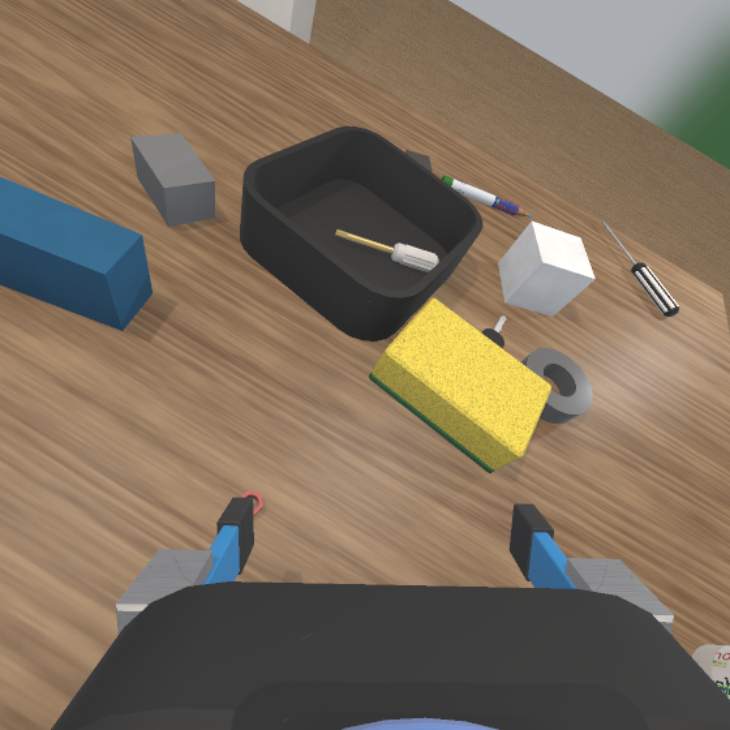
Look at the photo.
Compared with the jaws, the block @ [71, 257] is off to the left.
Compared with the jaws, the screwdriver @ [399, 252] is off to the right.
Compared with the jaws, the nut is off to the left.
Compared with the jaws, the point at [482, 318] is off to the right.
